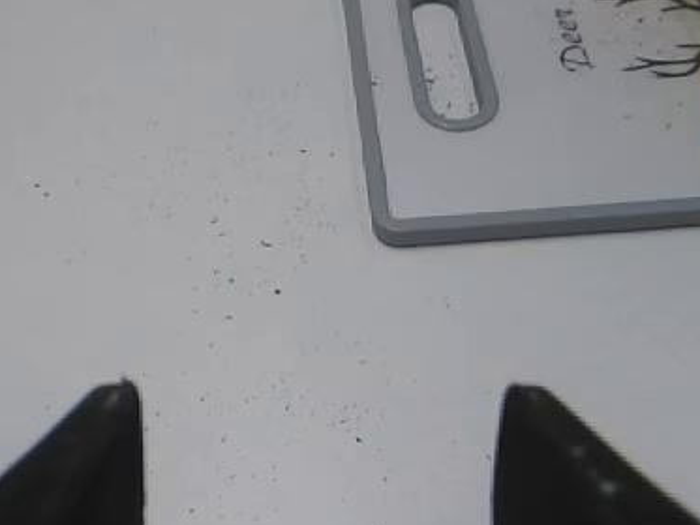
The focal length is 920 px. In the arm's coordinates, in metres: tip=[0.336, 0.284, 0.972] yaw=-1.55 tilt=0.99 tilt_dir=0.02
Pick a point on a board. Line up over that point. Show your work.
Board: at (578, 171)
Going straight down, the gripper lands: below the image
Offset right in the image: about 0.123 m
Offset up in the image: about 0.216 m
Image right, in the arm's axes = (cos(yaw), sin(yaw)) = (cos(-1.55), sin(-1.55)) = (0.021, -1.000)
Image up, in the arm's axes = (-sin(yaw), cos(yaw)) = (1.000, 0.021)
Move = offset right * image right + offset up * image up = 0.123 * (0.021, -1.000) + 0.216 * (1.000, 0.021) = (0.219, -0.118) m
Target = tip + move = (0.336, 0.284) + (0.219, -0.118) = (0.555, 0.166) m
Length of the move = sqrt(0.219^2 + (-0.118)^2) = 0.249 m
Lined up to begin with (within 0.02 m)? 0.249 >= 0.02, so no
